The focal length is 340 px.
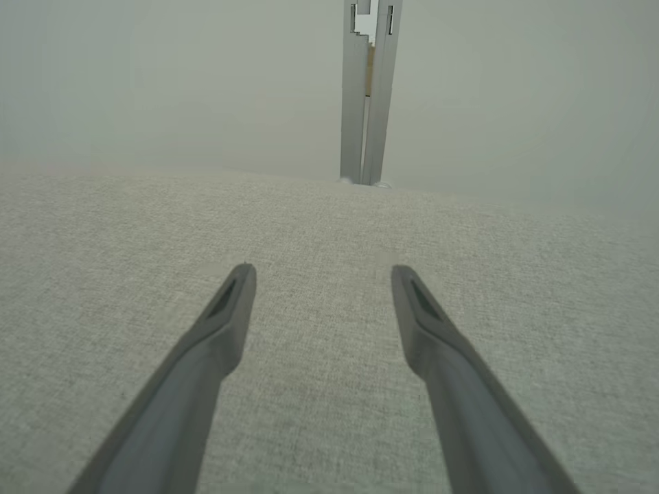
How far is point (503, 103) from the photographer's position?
19.44 inches

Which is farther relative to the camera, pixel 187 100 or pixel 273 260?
pixel 187 100

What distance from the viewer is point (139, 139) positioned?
667mm

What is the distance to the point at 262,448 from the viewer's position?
0.115m

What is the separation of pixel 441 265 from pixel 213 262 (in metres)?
0.133

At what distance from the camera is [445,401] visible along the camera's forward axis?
0.237 feet

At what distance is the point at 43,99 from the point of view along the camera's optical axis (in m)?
0.667

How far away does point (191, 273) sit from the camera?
18.6 centimetres

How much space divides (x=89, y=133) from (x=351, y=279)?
2.529ft

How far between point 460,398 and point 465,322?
0.341 feet

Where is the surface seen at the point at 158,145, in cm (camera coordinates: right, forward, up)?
(-34.5, 66.6, 20.5)

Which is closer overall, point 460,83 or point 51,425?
point 51,425

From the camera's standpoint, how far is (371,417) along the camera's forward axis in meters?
0.126

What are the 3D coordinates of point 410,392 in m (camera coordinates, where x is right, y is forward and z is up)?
(0.032, 0.134, -0.057)

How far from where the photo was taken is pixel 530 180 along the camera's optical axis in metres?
0.547

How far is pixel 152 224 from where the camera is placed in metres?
0.231

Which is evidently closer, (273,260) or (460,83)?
(273,260)

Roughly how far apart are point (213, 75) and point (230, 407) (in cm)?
58.3

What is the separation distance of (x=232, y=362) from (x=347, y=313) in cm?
8.9

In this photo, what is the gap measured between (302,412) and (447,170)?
520 mm

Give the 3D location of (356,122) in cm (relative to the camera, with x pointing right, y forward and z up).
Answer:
(4.4, 55.5, 20.3)

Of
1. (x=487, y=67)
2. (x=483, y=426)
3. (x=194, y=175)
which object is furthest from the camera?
(x=487, y=67)

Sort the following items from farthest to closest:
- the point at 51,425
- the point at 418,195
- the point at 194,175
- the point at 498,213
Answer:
the point at 194,175
the point at 418,195
the point at 498,213
the point at 51,425
